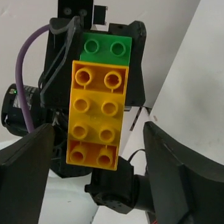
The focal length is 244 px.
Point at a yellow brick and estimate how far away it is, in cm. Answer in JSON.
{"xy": [97, 113], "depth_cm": 14.1}
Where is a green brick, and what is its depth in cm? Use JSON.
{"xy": [107, 47], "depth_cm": 14.3}
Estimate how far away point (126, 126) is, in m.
0.770
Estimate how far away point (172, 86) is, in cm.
57.4
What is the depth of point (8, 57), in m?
0.636
